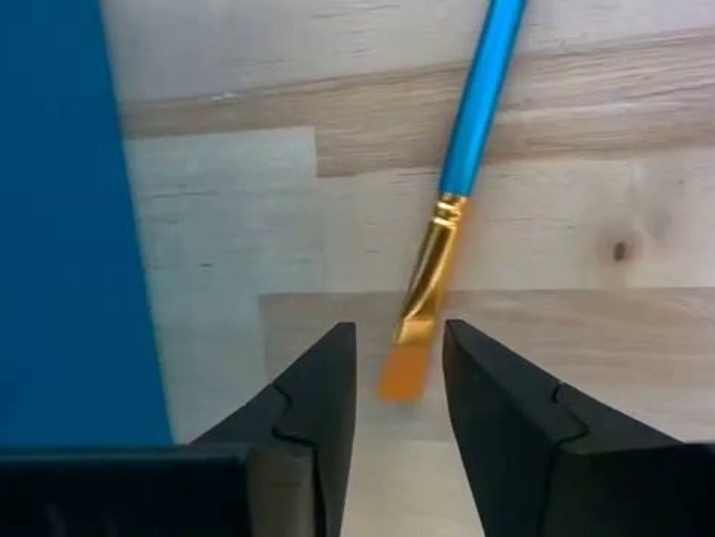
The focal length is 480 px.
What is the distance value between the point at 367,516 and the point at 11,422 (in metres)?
0.104

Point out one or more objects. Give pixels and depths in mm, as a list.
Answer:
- blue-handled brush [466,142]: 114 mm

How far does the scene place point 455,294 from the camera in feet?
0.426

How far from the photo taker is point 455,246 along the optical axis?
0.123m

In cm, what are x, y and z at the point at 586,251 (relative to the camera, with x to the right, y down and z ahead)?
(5.8, -0.4, 12.1)

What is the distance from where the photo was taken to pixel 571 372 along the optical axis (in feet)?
0.425

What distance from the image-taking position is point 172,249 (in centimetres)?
14.1

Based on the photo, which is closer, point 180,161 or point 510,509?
point 510,509

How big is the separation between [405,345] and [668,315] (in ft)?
0.220

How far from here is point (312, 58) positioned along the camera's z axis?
121 mm

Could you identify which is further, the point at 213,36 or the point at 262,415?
the point at 213,36

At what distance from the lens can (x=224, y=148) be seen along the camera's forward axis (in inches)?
5.14

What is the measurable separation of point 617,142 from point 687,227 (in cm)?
2.7

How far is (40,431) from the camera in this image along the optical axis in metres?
0.093

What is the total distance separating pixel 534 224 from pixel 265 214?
0.071 metres

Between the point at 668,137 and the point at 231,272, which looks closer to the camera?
the point at 668,137

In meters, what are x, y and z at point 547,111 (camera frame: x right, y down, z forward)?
(0.045, -0.038, 0.115)

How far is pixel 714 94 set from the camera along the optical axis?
0.108m
